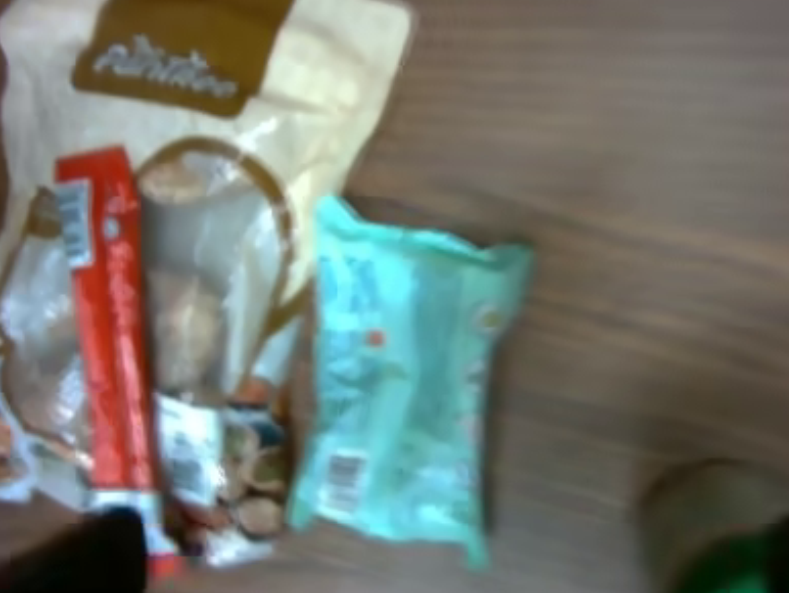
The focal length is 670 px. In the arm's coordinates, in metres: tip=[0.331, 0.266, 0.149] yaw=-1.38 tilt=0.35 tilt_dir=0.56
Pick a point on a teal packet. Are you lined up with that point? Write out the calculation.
Teal packet: at (407, 395)
Going straight down, the gripper lands at: (518, 348)
Error right in the picture ≈ -0.037 m
Error up in the picture ≈ -0.014 m
Picture right, in the arm's axes = (cos(yaw), sin(yaw)) = (cos(-1.38), sin(-1.38)) = (0.190, -0.982)
Picture up, in the arm's axes = (-sin(yaw), cos(yaw)) = (0.982, 0.190)
Move = error right × picture right + error up × picture up = -0.037 × (0.190, -0.982) + (-0.014) × (0.982, 0.190) = (-0.021, 0.034) m
New position = tip + move = (0.331, 0.266) + (-0.021, 0.034) = (0.310, 0.300) m
Distance to move = √((-0.021)² + 0.034²) = 0.040 m
Lined up (within 0.02 m)? 0.040 ≥ 0.02, so no
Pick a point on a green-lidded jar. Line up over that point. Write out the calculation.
Green-lidded jar: at (736, 589)
Going straight down, the gripper lands at: (518, 348)
Error right in the picture ≈ 0.061 m
Error up in the picture ≈ -0.046 m
Picture right, in the arm's axes = (cos(yaw), sin(yaw)) = (cos(-1.38), sin(-1.38)) = (0.190, -0.982)
Picture up, in the arm's axes = (-sin(yaw), cos(yaw)) = (0.982, 0.190)
Move = error right × picture right + error up × picture up = 0.061 × (0.190, -0.982) + (-0.046) × (0.982, 0.190) = (-0.034, -0.069) m
New position = tip + move = (0.331, 0.266) + (-0.034, -0.069) = (0.297, 0.197) m
Distance to move = √((-0.034)² + (-0.069)²) = 0.077 m
Lined up to begin with (within 0.02 m)? 0.077 ≥ 0.02, so no
